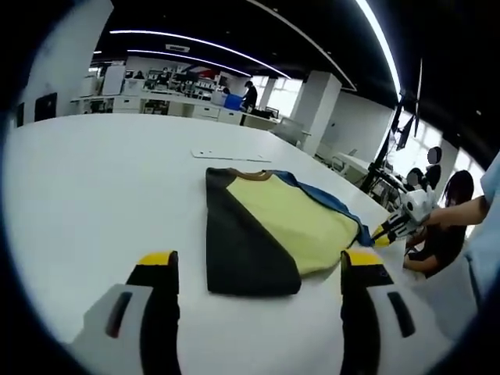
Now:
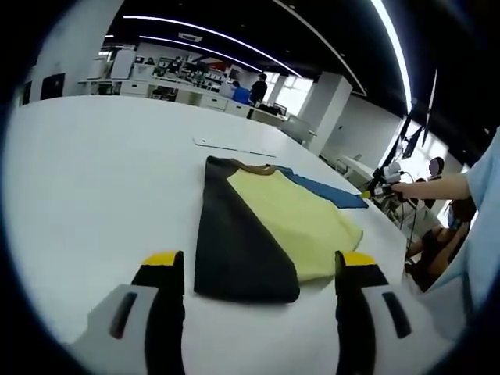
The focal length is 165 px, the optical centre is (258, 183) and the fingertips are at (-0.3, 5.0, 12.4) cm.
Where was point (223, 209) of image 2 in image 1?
[226, 215]
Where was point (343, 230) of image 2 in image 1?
[341, 226]
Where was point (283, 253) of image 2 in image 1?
[283, 251]
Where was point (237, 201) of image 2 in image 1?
[238, 207]
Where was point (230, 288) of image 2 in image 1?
[238, 285]
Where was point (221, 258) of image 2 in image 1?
[228, 259]
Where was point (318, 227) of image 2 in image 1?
[316, 226]
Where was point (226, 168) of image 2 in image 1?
[225, 177]
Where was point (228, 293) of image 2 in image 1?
[236, 290]
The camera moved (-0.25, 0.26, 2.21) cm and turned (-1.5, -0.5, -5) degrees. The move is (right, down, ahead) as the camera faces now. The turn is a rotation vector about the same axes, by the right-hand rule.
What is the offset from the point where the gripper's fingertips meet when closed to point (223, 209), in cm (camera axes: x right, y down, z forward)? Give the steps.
Same point in image 1: (226, 215)
Lens distortion: small
Corrected for the turn = (226, 215) rotated by (1.5, 0.5, 5) degrees = (225, 208)
Shift in x = 225 - 223 = 2 px, too small to triangulate
Estimated depth ≈ 22.2 cm
Right of the camera = (x - centre x) × depth / focal length = (223 - 258) × 22.2 / 165 = -4.7 cm
Down from the camera = (y - centre y) × depth / focal length = (209 - 183) × 22.2 / 165 = 3.5 cm
Offset = (right, down, depth) - fingertips = (-4.7, 3.5, 22.2) - (-0.3, 5.0, 12.4) = (-4.4, -1.5, 9.8) cm
Between the fingers? no
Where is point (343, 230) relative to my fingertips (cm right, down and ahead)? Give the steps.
Same point in image 1: (341, 226)
Lens distortion: too large to triangulate
Estimated depth ≈ 30.1 cm
Right of the camera ≈ 17.8 cm
Down from the camera ≈ 9.7 cm
Offset = (right, down, depth) - fingertips = (17.8, 9.7, 30.1) - (-0.3, 5.0, 12.4) = (18.1, 4.7, 17.7) cm
Between the fingers? no
